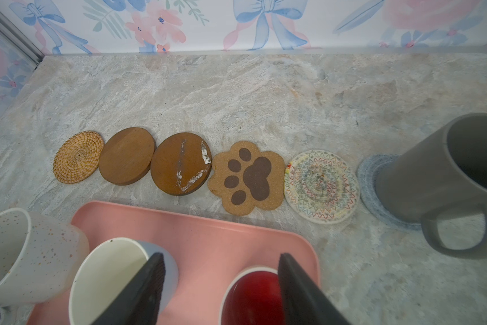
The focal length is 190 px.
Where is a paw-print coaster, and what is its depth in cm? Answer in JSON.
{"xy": [247, 179], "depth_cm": 31.5}
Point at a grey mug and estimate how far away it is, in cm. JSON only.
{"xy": [446, 181], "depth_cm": 17.7}
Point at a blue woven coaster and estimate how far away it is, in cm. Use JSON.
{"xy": [376, 162], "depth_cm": 29.4}
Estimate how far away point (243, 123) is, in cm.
36.7
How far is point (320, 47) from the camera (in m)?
0.422
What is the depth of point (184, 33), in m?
0.455
